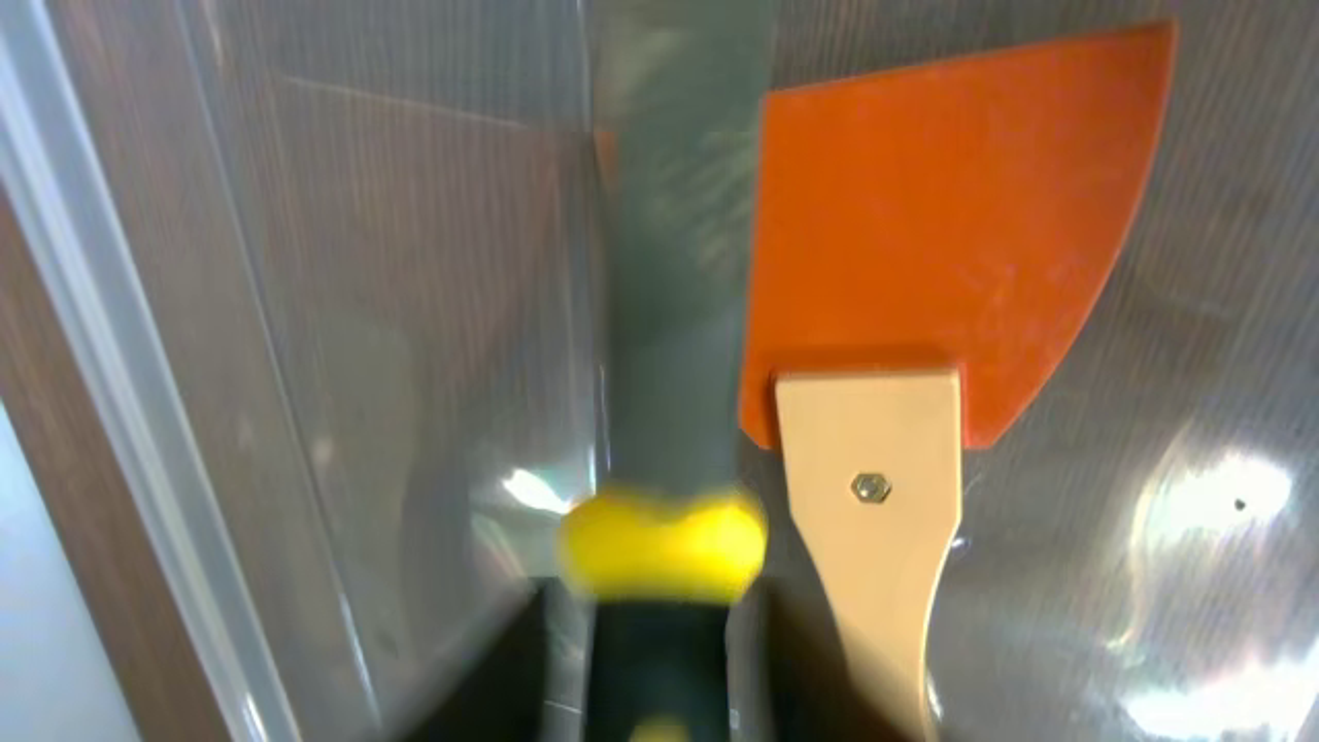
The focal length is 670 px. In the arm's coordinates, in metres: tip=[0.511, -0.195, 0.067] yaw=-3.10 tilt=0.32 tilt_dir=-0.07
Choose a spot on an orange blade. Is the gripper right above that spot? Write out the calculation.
Orange blade: pixel (955, 172)
Going straight down, the gripper lands at: (752, 402)
Gap right in the image ≈ 0.034 m
Gap up in the image ≈ 0.056 m
Image right, in the arm's axes = (cos(yaw), sin(yaw)) = (cos(-3.10), sin(-3.10)) = (-0.999, -0.042)
Image up, in the arm's axes = (-sin(yaw), cos(yaw)) = (0.042, -0.999)
Move = gap right · image right + gap up · image up = 0.034 · (-0.999, -0.042) + 0.056 · (0.042, -0.999) = (-0.032, -0.057) m
Goal = tip + move = (0.511, -0.195) + (-0.032, -0.057) = (0.479, -0.252) m
Distance to move = √((-0.032)² + (-0.057)²) = 0.065 m
Lined up (within 0.02 m)? 0.065 ≥ 0.02, so no
